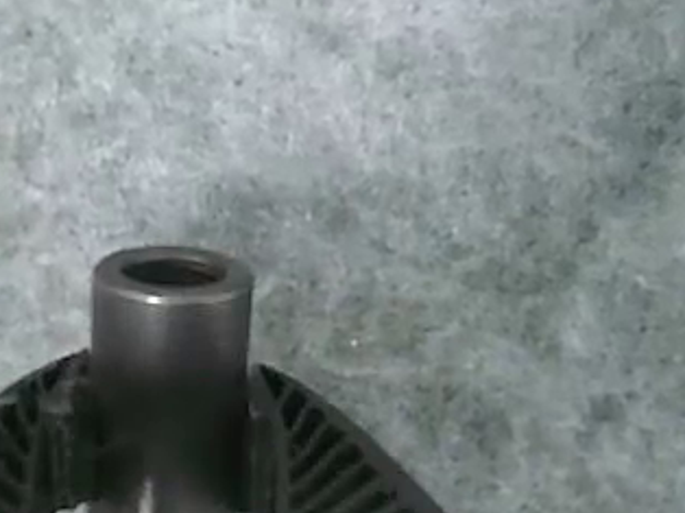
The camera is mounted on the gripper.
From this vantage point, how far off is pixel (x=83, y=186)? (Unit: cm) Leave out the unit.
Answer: 14.0
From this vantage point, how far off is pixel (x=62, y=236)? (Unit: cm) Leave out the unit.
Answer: 14.0
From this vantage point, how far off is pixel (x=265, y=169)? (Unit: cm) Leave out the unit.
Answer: 14.4
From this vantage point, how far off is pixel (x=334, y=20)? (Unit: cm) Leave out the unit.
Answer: 14.5
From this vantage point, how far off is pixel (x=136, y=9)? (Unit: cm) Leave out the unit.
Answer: 14.0
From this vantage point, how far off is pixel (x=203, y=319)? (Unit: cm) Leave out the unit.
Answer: 11.3
